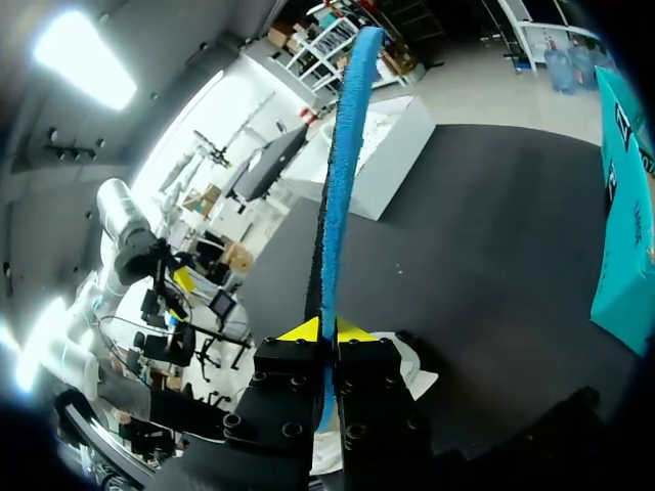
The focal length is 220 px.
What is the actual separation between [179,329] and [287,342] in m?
1.960

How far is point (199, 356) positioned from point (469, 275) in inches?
122.45

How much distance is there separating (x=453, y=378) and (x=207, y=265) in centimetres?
429.3

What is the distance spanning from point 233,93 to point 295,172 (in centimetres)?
445.5

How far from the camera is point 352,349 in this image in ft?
0.259

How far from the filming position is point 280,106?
4.041 metres

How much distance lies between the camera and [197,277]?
1.791 meters

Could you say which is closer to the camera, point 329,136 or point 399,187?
point 399,187

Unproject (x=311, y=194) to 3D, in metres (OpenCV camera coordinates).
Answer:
(-0.048, -0.126, 0.581)

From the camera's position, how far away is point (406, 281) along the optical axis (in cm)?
30.4

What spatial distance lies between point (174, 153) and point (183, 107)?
996 mm

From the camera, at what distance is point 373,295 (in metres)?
0.335

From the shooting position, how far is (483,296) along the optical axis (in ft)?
0.691

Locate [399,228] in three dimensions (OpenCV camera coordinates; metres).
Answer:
(0.122, -0.022, 0.363)

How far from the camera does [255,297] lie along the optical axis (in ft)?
1.984

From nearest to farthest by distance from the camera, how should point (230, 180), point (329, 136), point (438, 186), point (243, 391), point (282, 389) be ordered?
point (282, 389) < point (438, 186) < point (329, 136) < point (243, 391) < point (230, 180)

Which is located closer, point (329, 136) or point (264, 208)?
point (329, 136)

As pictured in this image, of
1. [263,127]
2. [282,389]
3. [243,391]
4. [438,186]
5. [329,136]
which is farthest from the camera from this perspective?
[263,127]

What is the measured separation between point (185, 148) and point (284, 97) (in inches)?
148.27

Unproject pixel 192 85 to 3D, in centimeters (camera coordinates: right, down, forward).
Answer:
(-282.5, -322.8, 293.0)

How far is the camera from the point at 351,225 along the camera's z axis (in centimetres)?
46.0

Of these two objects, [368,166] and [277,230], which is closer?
[368,166]

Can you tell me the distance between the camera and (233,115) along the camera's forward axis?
365.0cm
